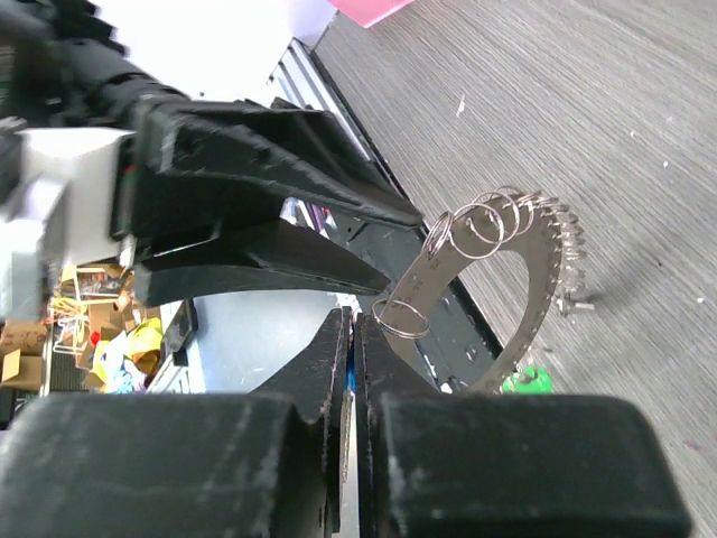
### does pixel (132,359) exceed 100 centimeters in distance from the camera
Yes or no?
Yes

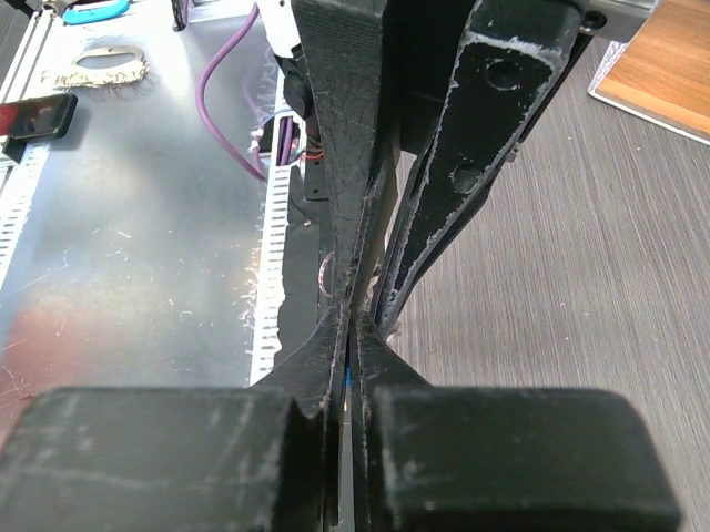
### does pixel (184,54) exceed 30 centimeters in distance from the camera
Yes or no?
Yes

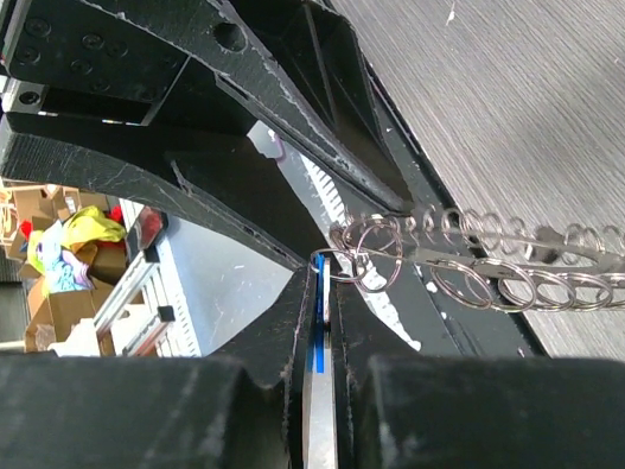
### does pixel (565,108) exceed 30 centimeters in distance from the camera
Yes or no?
Yes

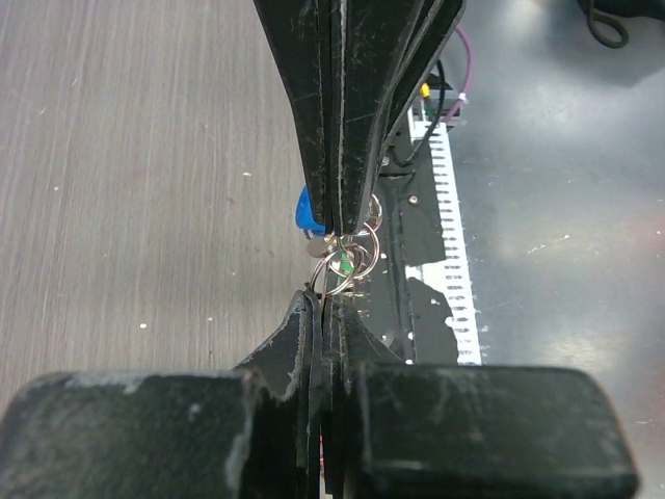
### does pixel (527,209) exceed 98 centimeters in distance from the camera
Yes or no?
No

